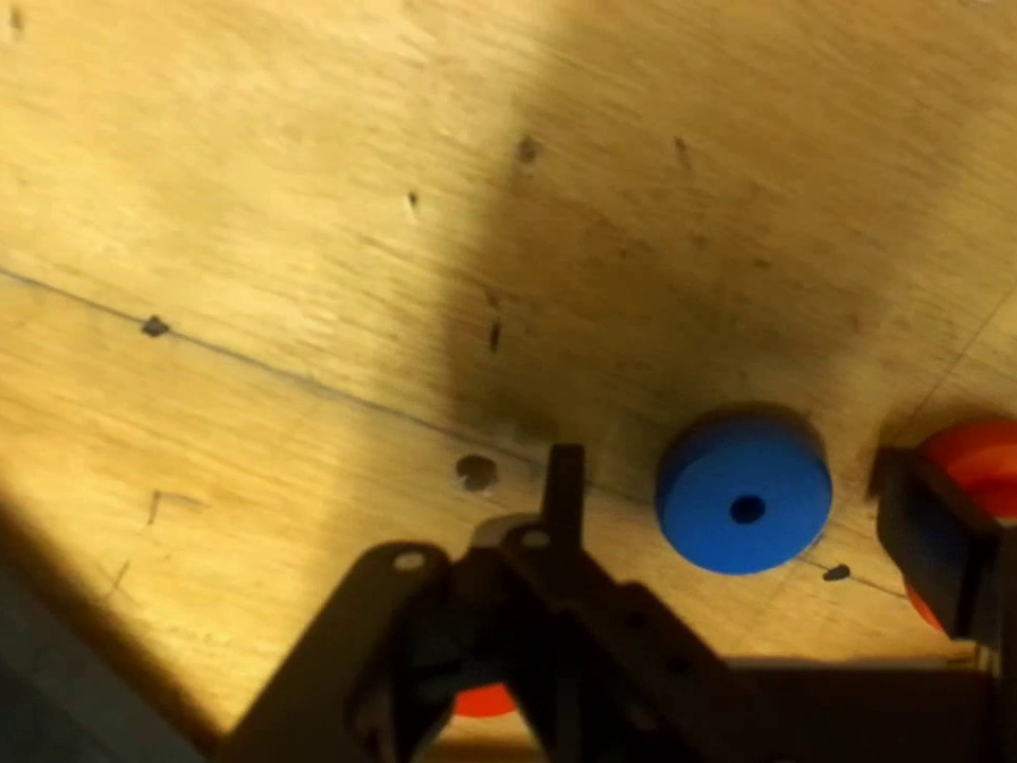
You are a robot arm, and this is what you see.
The vertical direction in the picture that takes the blue disc @ 745,483 to the orange disc @ 491,708 is down.
Carrying the blue disc @ 745,483 to the orange disc @ 491,708 means a horizontal move to the left in the frame.
